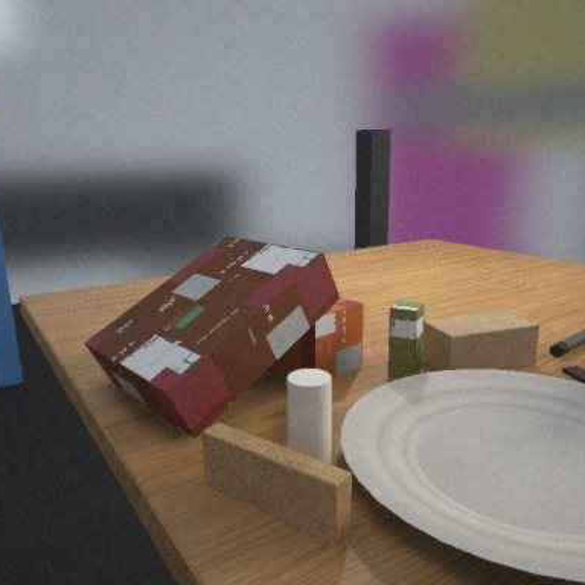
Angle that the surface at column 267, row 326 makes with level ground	90°
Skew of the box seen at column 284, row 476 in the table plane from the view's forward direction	53°
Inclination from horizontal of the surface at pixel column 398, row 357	90°
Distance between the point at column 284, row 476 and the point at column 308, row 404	0.046 meters
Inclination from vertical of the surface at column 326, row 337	0°
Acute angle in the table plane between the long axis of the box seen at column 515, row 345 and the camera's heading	72°
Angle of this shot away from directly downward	75°
